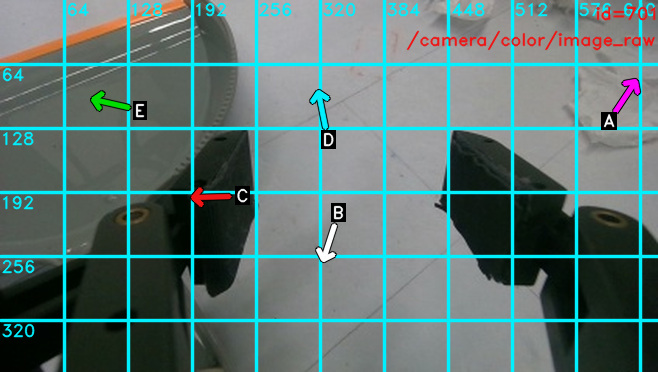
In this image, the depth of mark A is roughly 19.7 cm.
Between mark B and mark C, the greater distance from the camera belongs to mark B.
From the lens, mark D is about 18.7 cm away.
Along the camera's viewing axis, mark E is 17.5 cm out.
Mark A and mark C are 25.2 cm apart.
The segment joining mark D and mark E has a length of 11.8 cm.
